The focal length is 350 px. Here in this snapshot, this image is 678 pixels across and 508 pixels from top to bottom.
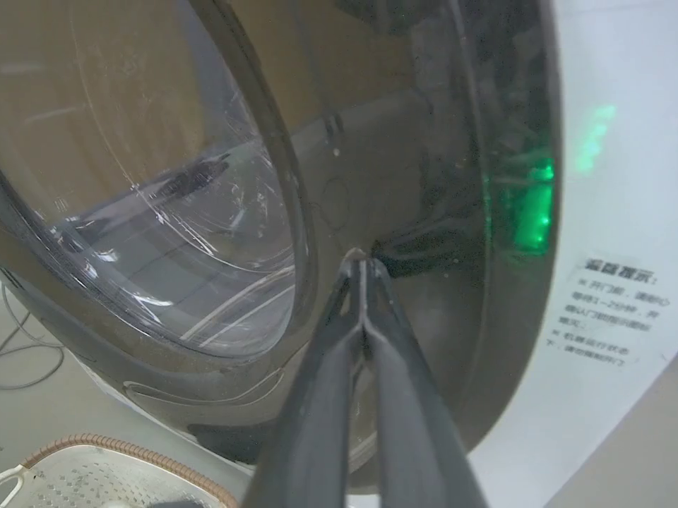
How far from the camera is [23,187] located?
0.317 m

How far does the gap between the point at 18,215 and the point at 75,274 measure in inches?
2.87

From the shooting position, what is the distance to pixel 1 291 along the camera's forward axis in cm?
91.8

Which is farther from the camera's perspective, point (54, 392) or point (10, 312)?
point (10, 312)

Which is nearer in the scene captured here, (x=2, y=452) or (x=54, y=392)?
(x=2, y=452)

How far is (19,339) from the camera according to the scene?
77.8cm

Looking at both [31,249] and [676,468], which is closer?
[31,249]

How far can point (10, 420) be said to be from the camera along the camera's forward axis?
0.623m

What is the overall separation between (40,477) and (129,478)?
0.321 ft

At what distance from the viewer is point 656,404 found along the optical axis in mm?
563

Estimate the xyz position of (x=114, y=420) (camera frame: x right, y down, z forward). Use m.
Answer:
(-0.392, 0.293, 0.613)

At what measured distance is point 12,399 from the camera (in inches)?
25.92

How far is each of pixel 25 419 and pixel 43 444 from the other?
7.9cm

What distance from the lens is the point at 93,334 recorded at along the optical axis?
336mm

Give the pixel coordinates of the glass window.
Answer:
(140, 212)

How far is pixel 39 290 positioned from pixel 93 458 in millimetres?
245

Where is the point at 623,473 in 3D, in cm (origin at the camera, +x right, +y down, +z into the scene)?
(43.4, 33.6, 48.6)

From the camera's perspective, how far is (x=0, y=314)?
2.780ft
